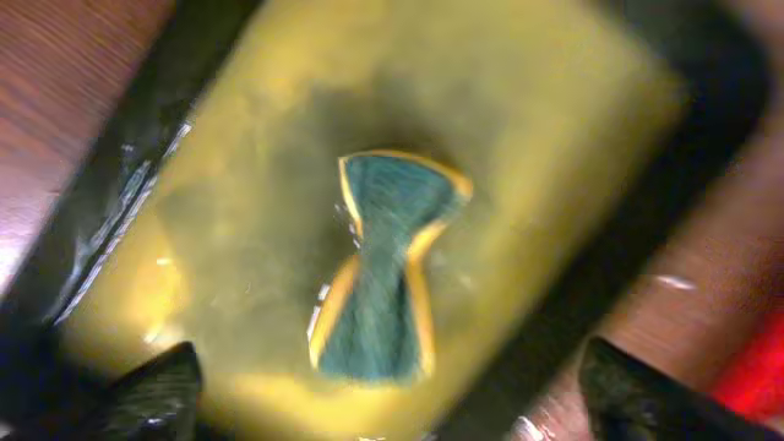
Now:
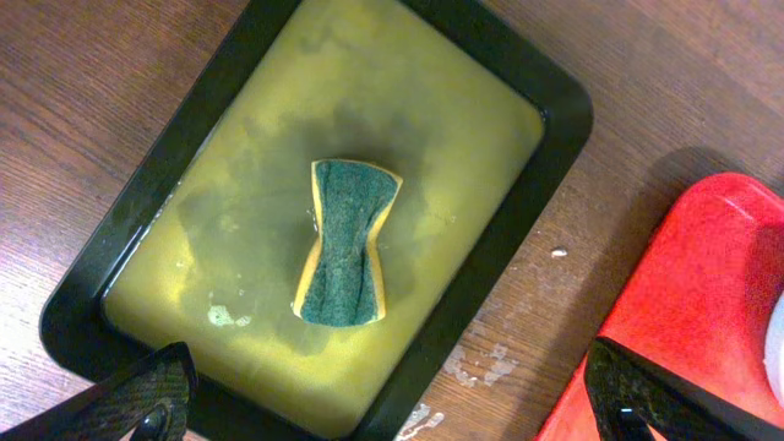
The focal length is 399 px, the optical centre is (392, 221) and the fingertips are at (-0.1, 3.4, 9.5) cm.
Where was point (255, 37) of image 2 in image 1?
out of view
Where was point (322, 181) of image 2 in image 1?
[356, 188]
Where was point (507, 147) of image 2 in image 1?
[626, 130]
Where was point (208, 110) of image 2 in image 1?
[190, 70]
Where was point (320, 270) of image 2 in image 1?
[346, 310]
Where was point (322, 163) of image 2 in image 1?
[355, 160]
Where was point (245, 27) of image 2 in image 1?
out of view
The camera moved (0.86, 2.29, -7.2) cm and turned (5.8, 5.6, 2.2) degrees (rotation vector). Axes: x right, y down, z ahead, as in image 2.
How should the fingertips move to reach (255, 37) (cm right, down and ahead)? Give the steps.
Same point in image 1: out of view, so can't triangulate
Estimated depth: about 21.4 cm
Right of the camera = (x - centre x) * depth / focal length = (255 - 392) * 21.4 / 399 = -7.3 cm
Down from the camera = (y - centre y) * depth / focal length = (37 - 221) * 21.4 / 399 = -9.9 cm
From the fingertips = (right, down, depth) - fingertips = (-7.3, -9.9, 21.4) - (-0.1, 3.4, 9.5) = (-7.2, -13.3, 11.9) cm
Between the fingers? no
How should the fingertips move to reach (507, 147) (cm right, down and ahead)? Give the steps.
Same point in image 1: (626, 130)
Lens distortion: small
Corrected for the turn = (626, 130) rotated by (-5.8, -5.6, -2.2) degrees = (570, 168)
Disparity in x = 570 - 507 = 63 px
Pixels from centre = 570 - 392 = 178 px
Depth = (focal length * move right - pixels from centre * move ahead) / disparity = (399 * 0.86 - 178 * (-7.2)) / 63 = (343.14 - (-1281.6)) / 63 = 1624.74 / 63 = 25.8 cm
Right of the camera = (x - centre x) * depth / focal length = (507 - 392) * 25.8 / 399 = 7.4 cm
Down from the camera = (y - centre y) * depth / focal length = (147 - 221) * 25.8 / 399 = -4.8 cm
From the fingertips = (right, down, depth) - fingertips = (7.4, -4.8, 25.8) - (-0.1, 3.4, 9.5) = (7.5, -8.2, 16.3) cm
Between the fingers? no
